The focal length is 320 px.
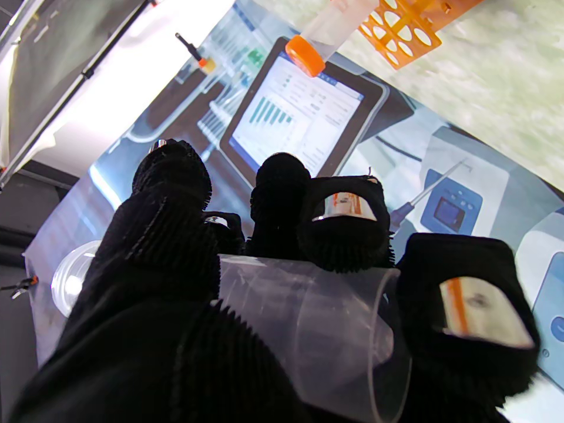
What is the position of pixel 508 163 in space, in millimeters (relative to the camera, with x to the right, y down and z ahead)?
(396, -84, 574)

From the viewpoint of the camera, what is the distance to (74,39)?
58.60 inches

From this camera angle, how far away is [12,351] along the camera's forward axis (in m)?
1.825

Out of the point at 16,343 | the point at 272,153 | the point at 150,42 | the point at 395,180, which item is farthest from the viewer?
the point at 16,343

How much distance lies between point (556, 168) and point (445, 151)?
0.914ft

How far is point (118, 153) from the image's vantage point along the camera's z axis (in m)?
1.069

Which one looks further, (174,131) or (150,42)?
(150,42)

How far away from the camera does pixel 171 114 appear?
1.024 metres

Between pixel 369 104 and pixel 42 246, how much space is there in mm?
1158

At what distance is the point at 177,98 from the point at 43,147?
29.24 inches

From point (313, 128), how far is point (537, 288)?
534 millimetres

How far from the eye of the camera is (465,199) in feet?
1.918

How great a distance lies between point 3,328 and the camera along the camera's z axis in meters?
1.853

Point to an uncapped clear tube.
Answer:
[309, 329]

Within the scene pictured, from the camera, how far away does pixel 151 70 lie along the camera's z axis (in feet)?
3.774

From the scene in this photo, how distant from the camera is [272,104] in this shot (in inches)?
34.36

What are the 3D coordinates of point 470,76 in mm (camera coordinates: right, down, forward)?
(203, -145, 351)

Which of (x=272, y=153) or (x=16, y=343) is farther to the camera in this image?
(x=16, y=343)
